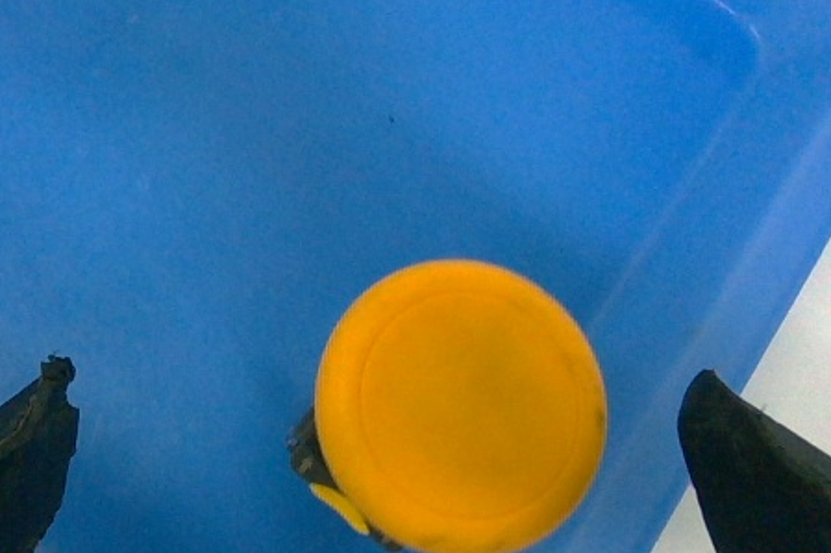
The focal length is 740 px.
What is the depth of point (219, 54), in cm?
18.9
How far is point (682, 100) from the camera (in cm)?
19.4
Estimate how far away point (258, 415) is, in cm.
16.2
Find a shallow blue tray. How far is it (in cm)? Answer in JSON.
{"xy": [106, 87], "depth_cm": 18.4}
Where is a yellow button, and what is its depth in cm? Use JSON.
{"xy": [459, 396], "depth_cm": 9.2}
